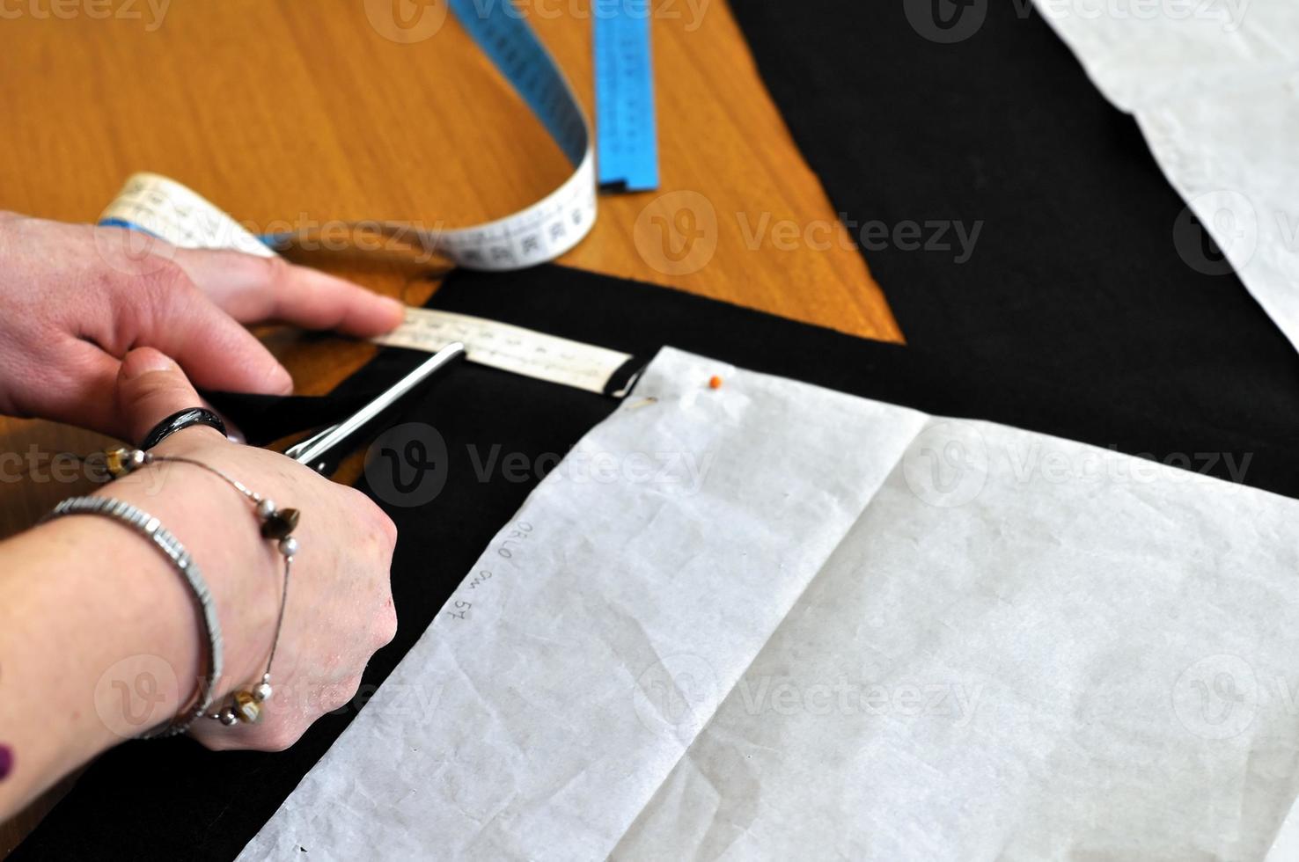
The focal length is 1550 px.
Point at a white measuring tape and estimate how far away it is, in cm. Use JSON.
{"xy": [515, 349], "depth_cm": 51.9}
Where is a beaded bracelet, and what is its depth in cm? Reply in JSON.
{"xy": [273, 531], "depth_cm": 36.6}
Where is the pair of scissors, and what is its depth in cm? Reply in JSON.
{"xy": [369, 413], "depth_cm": 46.8}
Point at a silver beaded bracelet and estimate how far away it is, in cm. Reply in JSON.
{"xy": [199, 588], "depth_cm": 34.6}
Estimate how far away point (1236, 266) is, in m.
0.524
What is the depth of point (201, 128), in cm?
64.1
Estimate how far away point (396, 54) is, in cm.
67.1
